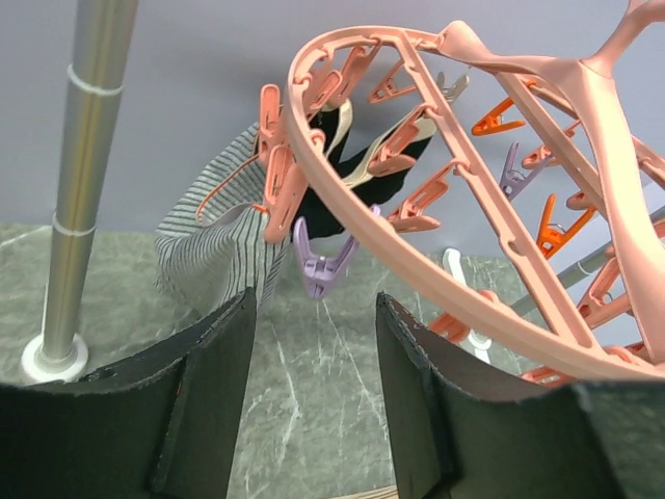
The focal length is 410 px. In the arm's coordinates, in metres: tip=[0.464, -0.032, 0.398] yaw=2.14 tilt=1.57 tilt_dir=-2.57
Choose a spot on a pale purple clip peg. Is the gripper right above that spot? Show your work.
Pale purple clip peg: at (319, 270)
Spot straight below the gripper: (156, 480)
Gap right in the image ≈ 0.021 m
Gap up in the image ≈ 0.051 m
Image right, in the arm's axes = (cos(yaw), sin(yaw)) = (cos(2.14), sin(2.14)) = (-0.539, 0.842)
Image up, in the arm's axes = (-sin(yaw), cos(yaw)) = (-0.842, -0.539)
Move = gap right × image right + gap up × image up = 0.021 × (-0.539, 0.842) + 0.051 × (-0.842, -0.539) = (-0.054, -0.010) m
Goal = tip + move = (0.464, -0.032) + (-0.054, -0.010) = (0.410, -0.042) m
Length of the move = √((-0.054)² + (-0.010)²) = 0.055 m
Lined up (within 0.02 m)? 0.055 ≥ 0.02, so no
